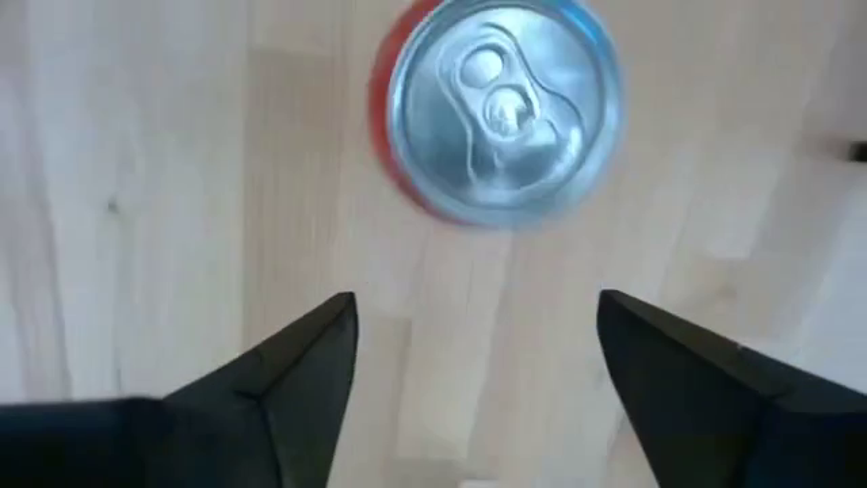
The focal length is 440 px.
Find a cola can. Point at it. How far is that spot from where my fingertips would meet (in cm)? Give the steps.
Where the fingertips would meet: at (476, 318), depth: about 10.9 cm
Cola can: at (495, 109), depth: about 20.8 cm
Ahead = object depth - fingertip depth = 20.8 - 10.9 = 9.9 cm
Right of the fingertips: about 1.8 cm
Down from the fingertips: about -8.1 cm
Total distance = sqrt(ahead^2 + right^2 + down^2) = sqrt(9.9^2 + 1.8^2 + (-8.1)^2) = 12.9 cm
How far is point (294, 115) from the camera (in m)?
0.205
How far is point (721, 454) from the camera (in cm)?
6.7
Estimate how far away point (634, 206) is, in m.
0.228
